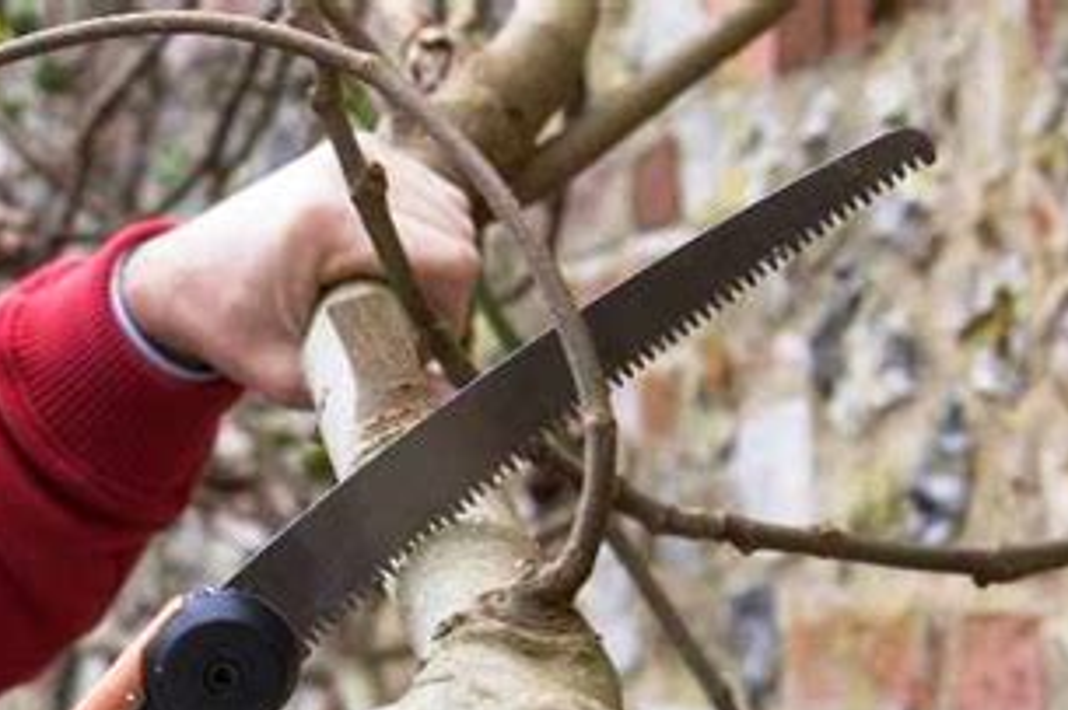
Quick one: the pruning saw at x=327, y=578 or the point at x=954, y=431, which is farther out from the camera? the point at x=954, y=431
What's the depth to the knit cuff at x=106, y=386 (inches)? 71.4 in
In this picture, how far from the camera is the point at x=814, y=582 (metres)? 2.281 m
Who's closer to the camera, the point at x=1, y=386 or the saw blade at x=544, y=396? the saw blade at x=544, y=396
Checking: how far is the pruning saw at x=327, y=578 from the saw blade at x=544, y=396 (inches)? 3.6 in
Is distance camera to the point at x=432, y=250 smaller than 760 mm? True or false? false
